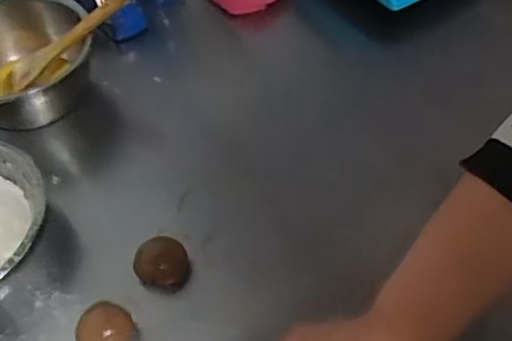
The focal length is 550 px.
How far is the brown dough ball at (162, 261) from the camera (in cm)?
52.9
